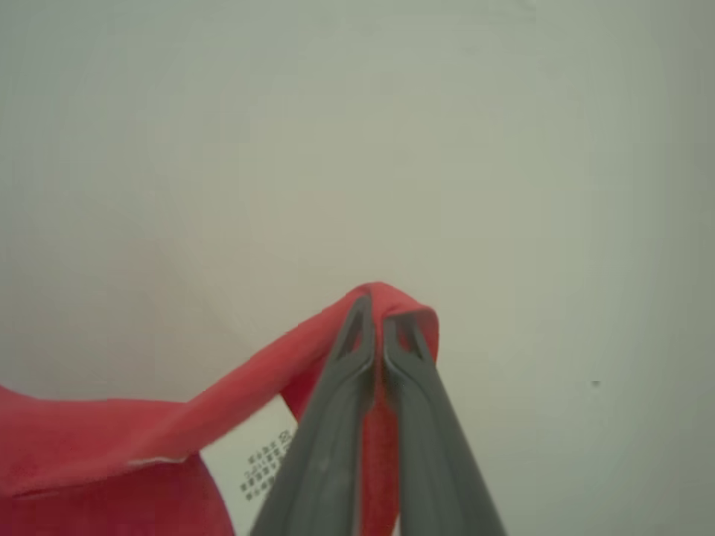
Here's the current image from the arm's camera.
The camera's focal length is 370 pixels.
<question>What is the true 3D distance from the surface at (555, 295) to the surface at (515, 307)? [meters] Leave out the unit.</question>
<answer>0.041</answer>
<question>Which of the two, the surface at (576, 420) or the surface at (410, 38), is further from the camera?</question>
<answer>surface at (410, 38)</answer>
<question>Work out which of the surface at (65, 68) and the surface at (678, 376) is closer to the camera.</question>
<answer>surface at (678, 376)</answer>
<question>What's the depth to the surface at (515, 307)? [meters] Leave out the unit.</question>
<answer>0.322</answer>
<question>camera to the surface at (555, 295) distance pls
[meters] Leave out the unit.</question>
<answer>0.322</answer>
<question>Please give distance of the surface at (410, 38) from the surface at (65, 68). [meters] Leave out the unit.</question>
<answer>0.321</answer>
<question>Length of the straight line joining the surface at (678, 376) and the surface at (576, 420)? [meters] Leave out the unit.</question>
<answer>0.107</answer>
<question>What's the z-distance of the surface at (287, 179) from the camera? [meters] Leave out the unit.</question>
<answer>0.341</answer>
